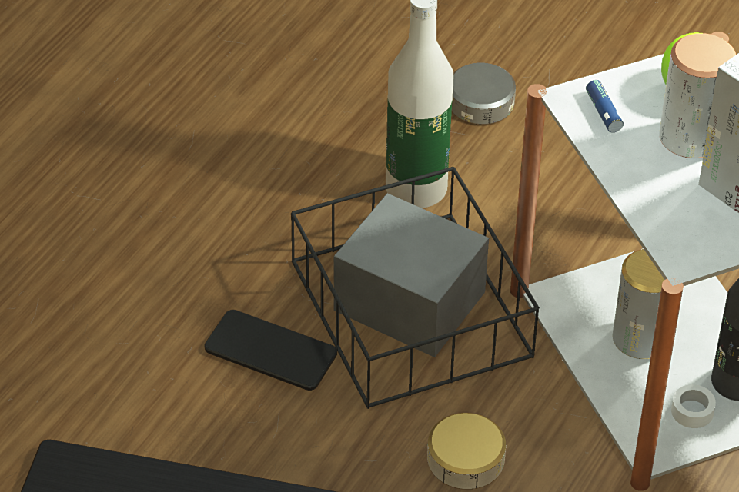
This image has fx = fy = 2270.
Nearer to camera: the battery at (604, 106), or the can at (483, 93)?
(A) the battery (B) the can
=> (A)
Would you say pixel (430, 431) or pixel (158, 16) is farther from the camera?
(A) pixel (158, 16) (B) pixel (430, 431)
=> (A)
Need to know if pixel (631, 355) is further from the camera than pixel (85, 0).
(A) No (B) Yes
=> (A)
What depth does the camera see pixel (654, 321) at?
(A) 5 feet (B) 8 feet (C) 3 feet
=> (B)
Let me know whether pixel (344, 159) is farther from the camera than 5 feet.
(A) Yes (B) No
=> (A)
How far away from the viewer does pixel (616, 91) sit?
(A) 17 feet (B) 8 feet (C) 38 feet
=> (B)
